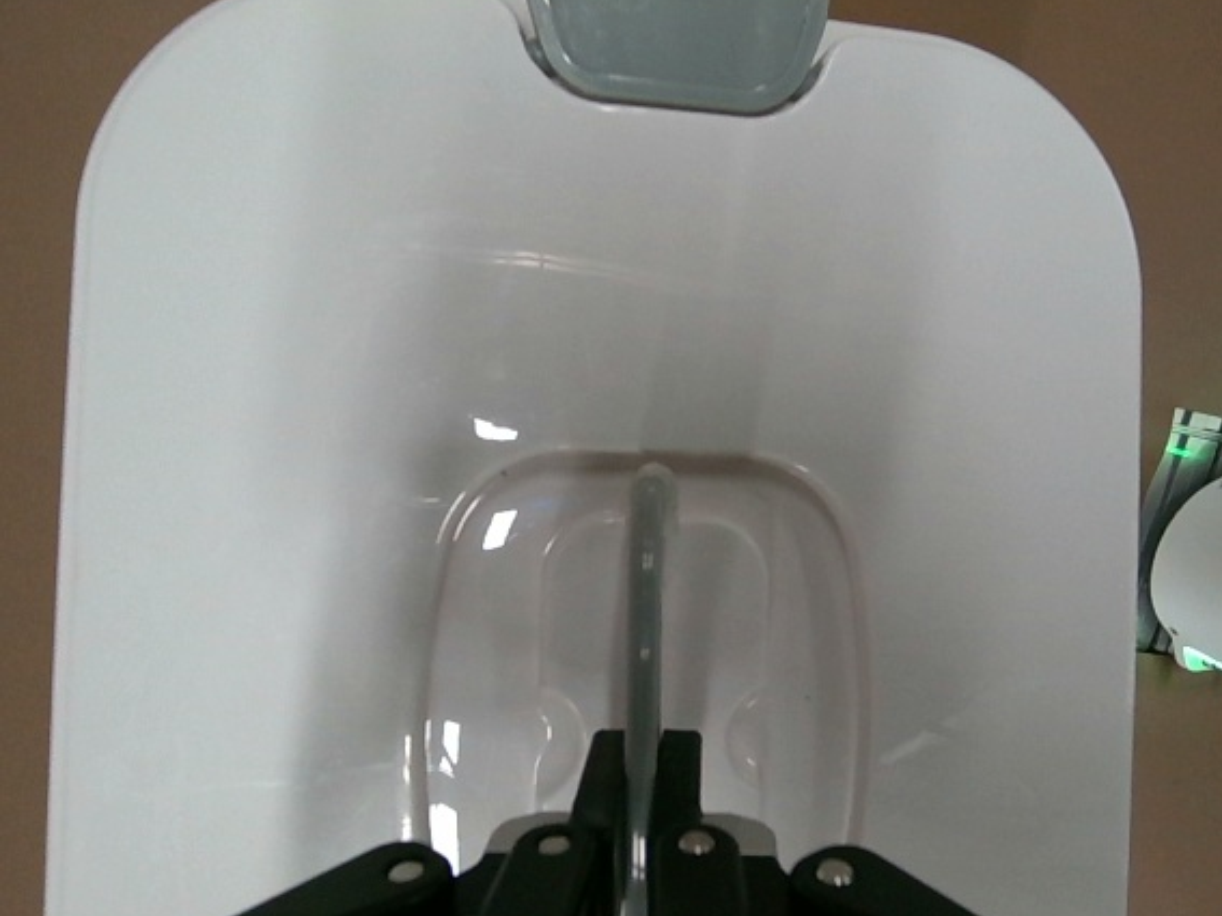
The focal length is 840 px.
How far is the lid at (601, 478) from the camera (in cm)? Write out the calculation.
Real size ≈ 23.2 cm
Edges: (63, 468), (1136, 488)
Apparent size = √((1136 - 63)² + (488 - 468)²) = 1073 px
Depth = focal length × real size / apparent size = 840 × 23.2 / 1073 = 18.2 cm
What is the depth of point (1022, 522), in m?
0.200
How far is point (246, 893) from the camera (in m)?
0.174
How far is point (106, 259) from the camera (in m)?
0.161
